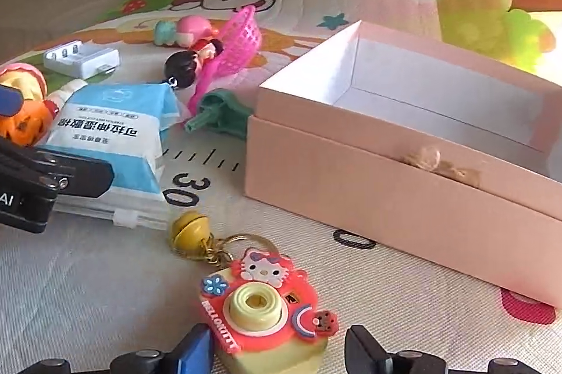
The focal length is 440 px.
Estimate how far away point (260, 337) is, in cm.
15.1
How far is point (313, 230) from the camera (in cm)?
23.4
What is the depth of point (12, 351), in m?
0.157
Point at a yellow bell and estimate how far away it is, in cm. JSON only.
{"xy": [189, 235], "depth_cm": 20.5}
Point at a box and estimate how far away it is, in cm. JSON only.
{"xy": [376, 96], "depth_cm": 37.3}
